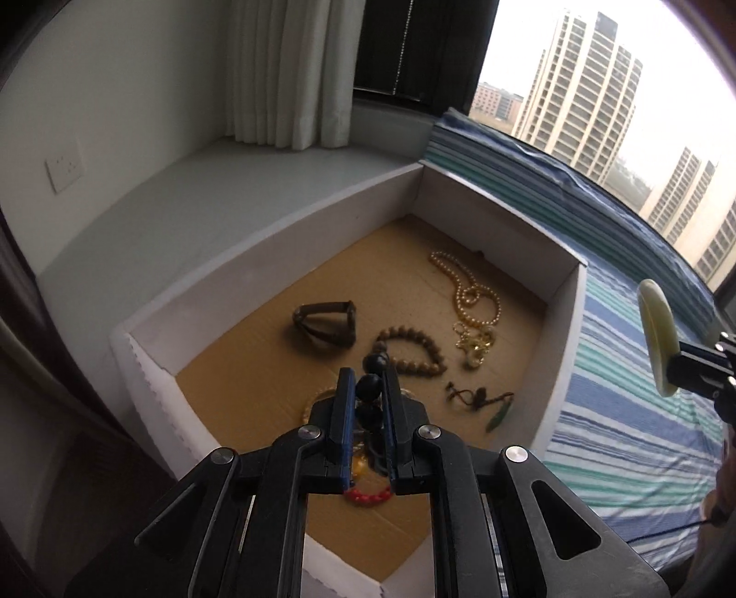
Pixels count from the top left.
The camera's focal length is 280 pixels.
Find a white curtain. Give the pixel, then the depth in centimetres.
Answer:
[285, 74], 46.8 centimetres
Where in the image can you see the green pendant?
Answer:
[483, 400]
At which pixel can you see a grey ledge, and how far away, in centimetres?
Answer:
[276, 184], 50.0 centimetres
